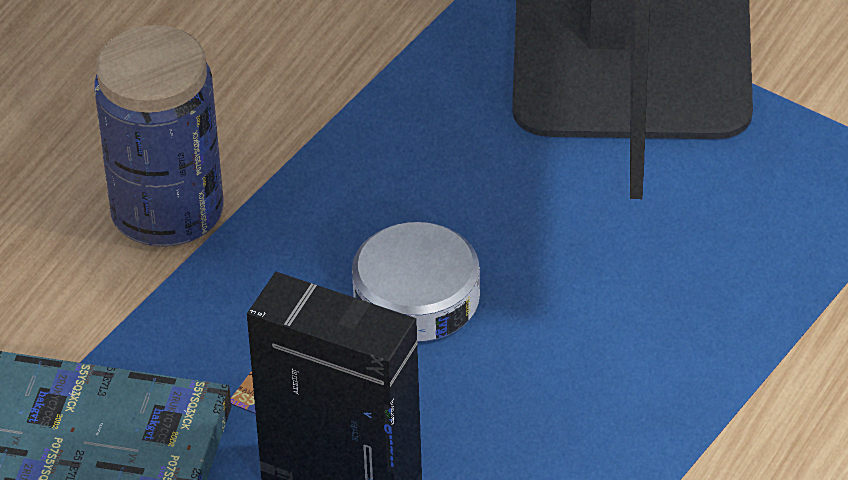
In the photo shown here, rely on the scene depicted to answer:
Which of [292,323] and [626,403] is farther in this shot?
[626,403]

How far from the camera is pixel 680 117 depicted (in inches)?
93.42

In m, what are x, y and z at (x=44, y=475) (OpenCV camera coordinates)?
(-0.241, 0.150, 2.141)

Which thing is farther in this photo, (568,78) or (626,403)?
(568,78)

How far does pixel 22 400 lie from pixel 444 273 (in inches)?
11.46

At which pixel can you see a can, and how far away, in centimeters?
[420,276], 223.8 centimeters

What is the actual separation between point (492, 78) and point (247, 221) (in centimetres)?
22.1

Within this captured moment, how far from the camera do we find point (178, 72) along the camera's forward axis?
7.293ft

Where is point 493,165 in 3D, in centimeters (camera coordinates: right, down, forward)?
(4.9, -5.2, 235.8)

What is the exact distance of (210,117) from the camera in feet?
7.390

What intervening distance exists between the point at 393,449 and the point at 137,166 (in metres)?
0.303

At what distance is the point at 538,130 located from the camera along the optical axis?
2371 millimetres

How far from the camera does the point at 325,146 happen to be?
7.792 ft

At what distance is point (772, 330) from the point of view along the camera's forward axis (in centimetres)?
224.5

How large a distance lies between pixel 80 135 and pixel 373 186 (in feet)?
0.709

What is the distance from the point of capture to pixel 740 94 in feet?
7.833

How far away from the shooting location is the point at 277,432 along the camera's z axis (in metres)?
2.117

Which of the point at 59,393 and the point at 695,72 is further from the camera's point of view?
the point at 695,72
